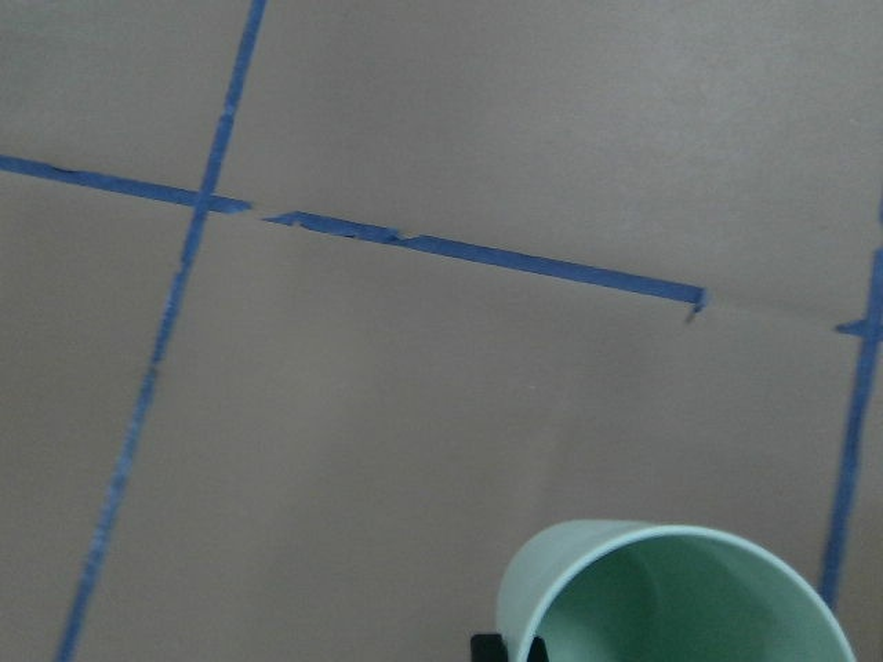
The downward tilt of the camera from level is 80°.
